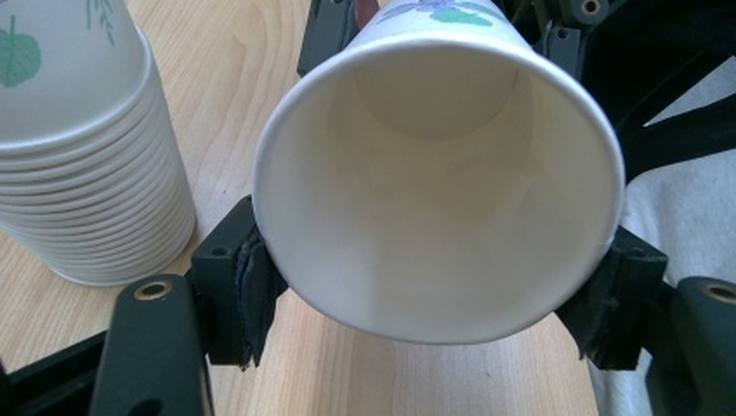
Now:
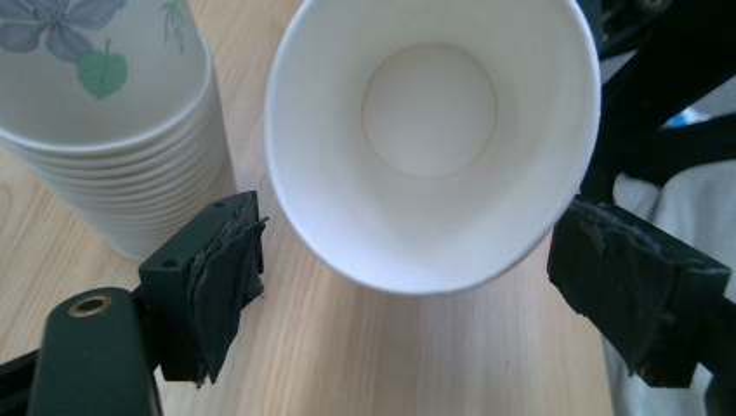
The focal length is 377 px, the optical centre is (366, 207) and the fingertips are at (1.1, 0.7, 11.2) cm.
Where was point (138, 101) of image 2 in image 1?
[59, 92]
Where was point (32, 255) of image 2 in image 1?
out of view
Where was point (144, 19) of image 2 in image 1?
[60, 1]
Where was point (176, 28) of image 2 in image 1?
[101, 14]
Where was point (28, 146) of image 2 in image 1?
out of view
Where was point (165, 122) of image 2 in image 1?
[97, 117]
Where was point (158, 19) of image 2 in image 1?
[78, 2]
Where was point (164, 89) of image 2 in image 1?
[91, 80]
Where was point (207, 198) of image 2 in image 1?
[157, 207]
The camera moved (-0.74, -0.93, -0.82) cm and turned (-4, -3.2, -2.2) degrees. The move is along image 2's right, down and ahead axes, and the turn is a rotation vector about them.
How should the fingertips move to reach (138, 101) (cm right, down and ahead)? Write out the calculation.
Match in image 1: (59, 92)
Lens distortion: small
Corrected for the turn = (59, 92) rotated by (4, 3.2, 2.2) degrees = (91, 57)
Disparity in x = 91 − 138 = -47 px
Pixels from centre = 91 − 366 = -275 px
Depth = (focal length × move right − pixels from centre × move ahead) / disparity = (377 × (-0.74) − (-275) × (-0.82)) / (-47) = (-278.98 − 225.5) / (-47) = -504.48 / (-47) = 10.7 cm
Right of the camera = (x − centre x) × depth / focal length = (138 − 366) × 10.7 / 377 = -6.5 cm
Down from the camera = (y − centre y) × depth / focal length = (101 − 207) × 10.7 / 377 = -3.0 cm
Offset = (right, down, depth) − fingertips = (-6.5, -3.0, 10.7) − (1.1, 0.7, 11.2) = (-7.6, -3.7, -0.5) cm
Between the fingers? no
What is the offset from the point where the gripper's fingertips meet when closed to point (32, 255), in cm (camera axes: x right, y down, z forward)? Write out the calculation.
Match in image 1: out of view, so can't triangulate
Depth ≈ 18.5 cm
Right of the camera ≈ -16.6 cm
Down from the camera ≈ 2.4 cm
Offset = (right, down, depth) − fingertips = (-16.6, 2.4, 18.5) − (1.1, 0.7, 11.2) = (-17.7, 1.7, 7.3) cm
Between the fingers? no
